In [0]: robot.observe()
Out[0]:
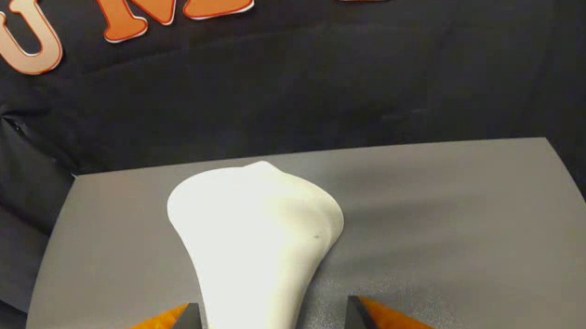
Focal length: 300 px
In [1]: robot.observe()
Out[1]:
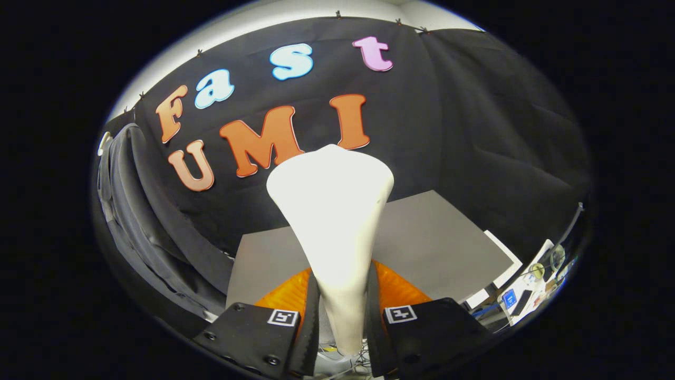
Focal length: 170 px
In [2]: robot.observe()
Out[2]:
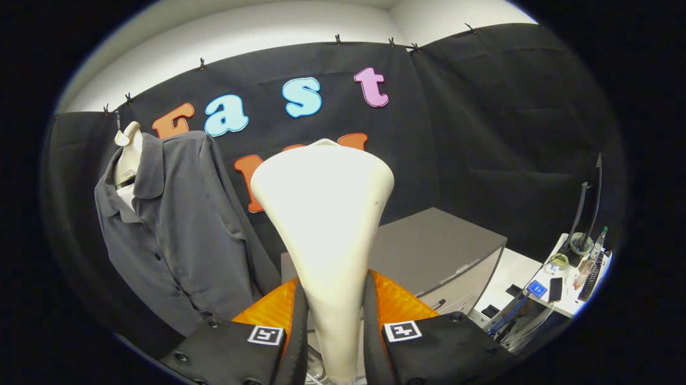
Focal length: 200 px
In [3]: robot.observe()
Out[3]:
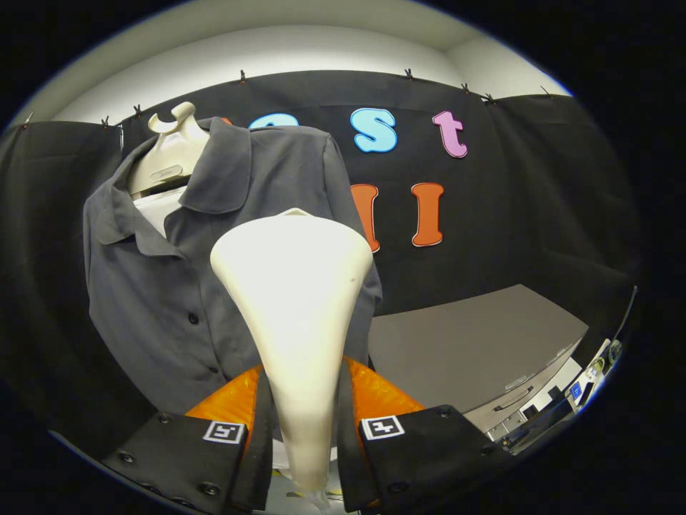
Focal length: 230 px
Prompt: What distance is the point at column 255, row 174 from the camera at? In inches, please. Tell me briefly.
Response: It's about 9.3 inches away.

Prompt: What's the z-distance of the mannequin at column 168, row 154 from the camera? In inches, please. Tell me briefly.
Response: About 8.4 inches from the camera.

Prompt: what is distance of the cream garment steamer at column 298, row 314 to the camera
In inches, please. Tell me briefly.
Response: Looks like 4.5 inches.

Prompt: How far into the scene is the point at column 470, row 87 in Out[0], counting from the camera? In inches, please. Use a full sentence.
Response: The point at column 470, row 87 in Out[0] sits about 31.3 inches away.

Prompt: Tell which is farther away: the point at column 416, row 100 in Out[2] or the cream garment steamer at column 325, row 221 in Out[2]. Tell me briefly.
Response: Probably the point at column 416, row 100 in Out[2].

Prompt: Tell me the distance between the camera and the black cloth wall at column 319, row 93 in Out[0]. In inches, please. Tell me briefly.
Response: Roughly 33.0 inches from the viewpoint.

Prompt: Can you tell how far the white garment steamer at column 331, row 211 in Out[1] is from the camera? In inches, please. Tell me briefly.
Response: It's 4.5 inches away.

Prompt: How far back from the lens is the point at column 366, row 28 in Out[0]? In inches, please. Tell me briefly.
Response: Its depth is about 26.6 inches.

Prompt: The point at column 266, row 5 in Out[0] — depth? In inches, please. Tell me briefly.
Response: I'd estimate 24.1 inches.

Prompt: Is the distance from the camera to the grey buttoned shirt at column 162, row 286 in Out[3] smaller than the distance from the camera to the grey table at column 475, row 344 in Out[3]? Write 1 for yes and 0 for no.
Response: 1

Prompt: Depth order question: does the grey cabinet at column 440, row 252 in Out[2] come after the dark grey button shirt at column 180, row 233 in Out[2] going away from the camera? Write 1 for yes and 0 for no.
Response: 1

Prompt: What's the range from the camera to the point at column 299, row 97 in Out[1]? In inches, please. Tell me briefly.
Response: It's about 25.8 inches away.

